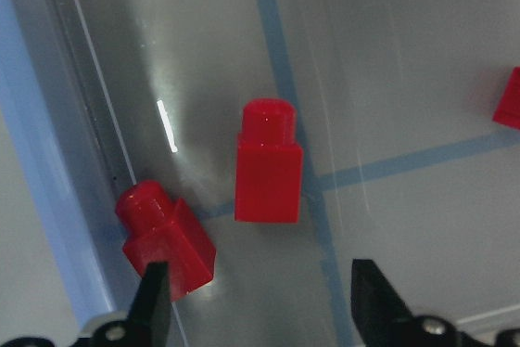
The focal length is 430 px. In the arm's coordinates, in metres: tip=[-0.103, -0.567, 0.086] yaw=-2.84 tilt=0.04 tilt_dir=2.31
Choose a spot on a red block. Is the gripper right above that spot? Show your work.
Red block: at (166, 233)
Where the gripper would land: (250, 228)
Gap right in the image ≈ -0.042 m
Gap up in the image ≈ -0.003 m
Image right, in the arm's axes = (cos(yaw), sin(yaw)) = (cos(-2.84), sin(-2.84)) = (-0.955, -0.297)
Image up, in the arm's axes = (-sin(yaw), cos(yaw)) = (0.297, -0.955)
Move = gap right × image right + gap up × image up = -0.042 × (-0.955, -0.297) + (-0.003) × (0.297, -0.955) = (0.039, 0.015) m
Goal = tip + move = (-0.103, -0.567) + (0.039, 0.015) = (-0.064, -0.552) m
Distance to move = √(0.039² + 0.015²) = 0.042 m
Lined up (within 0.02 m)? 0.042 ≥ 0.02, so no
